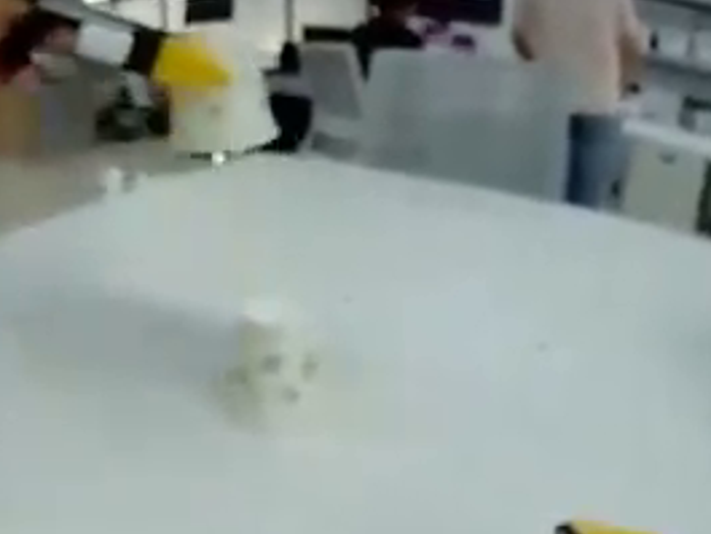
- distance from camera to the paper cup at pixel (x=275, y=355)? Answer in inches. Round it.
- 14 inches
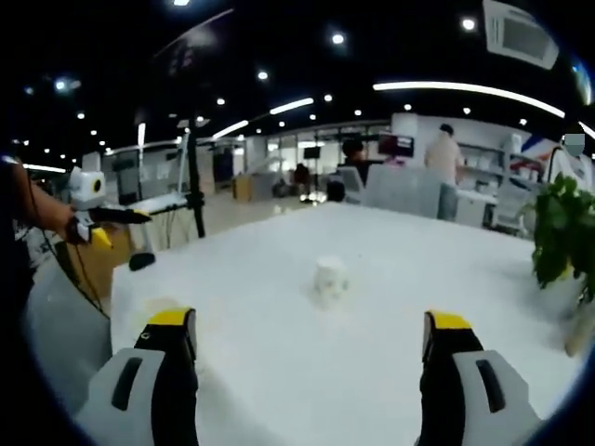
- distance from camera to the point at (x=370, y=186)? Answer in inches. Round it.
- 43 inches
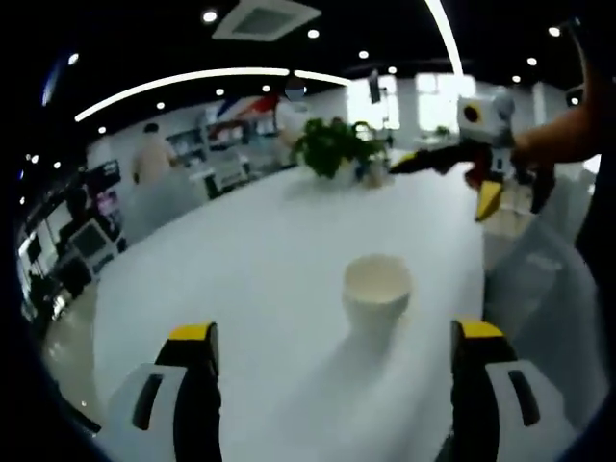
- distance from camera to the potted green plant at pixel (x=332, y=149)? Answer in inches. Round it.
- 28 inches
